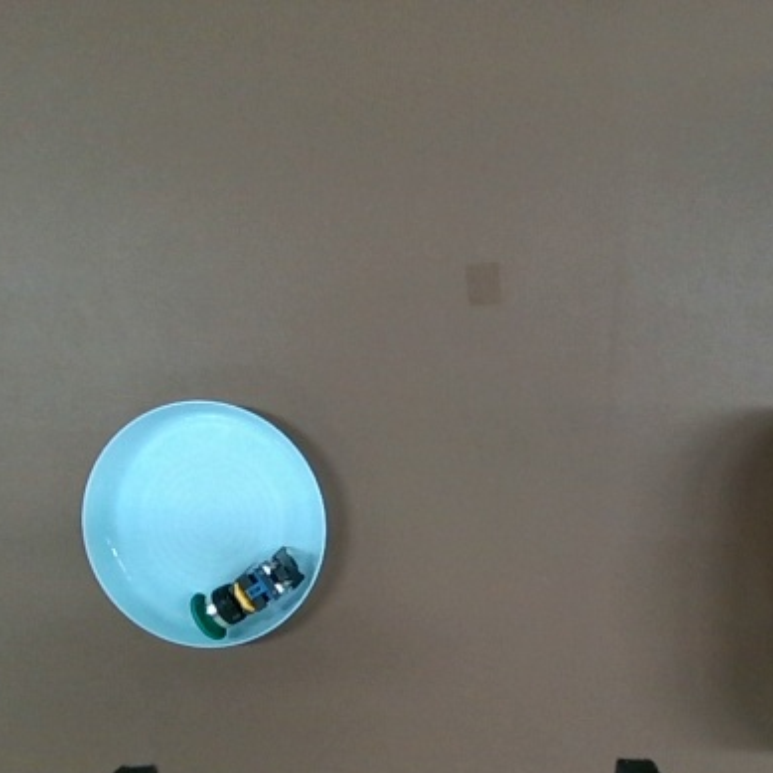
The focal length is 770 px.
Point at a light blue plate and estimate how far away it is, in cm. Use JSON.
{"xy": [199, 487], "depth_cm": 57.8}
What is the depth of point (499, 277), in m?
0.550
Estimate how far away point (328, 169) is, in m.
0.551
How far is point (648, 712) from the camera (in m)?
0.574
